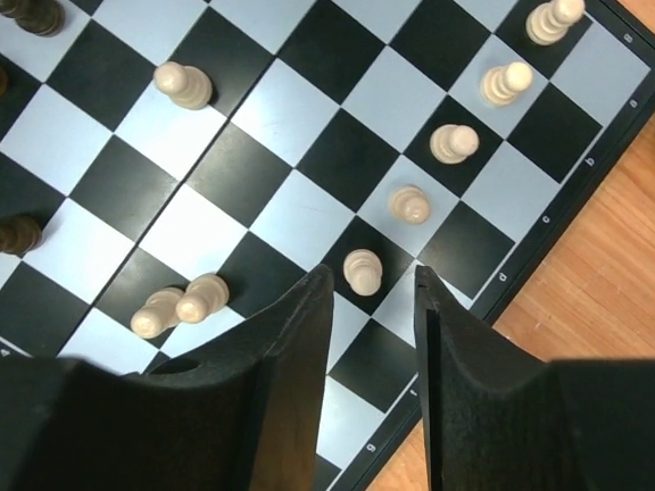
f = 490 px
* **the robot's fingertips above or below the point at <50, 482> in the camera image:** above
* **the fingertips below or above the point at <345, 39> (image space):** below
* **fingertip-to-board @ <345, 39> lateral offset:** 1.4 cm to the left
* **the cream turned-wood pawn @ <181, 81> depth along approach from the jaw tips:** 6.2 cm
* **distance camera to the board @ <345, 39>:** 19.7 cm
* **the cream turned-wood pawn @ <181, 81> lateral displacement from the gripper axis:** 6.7 cm to the left
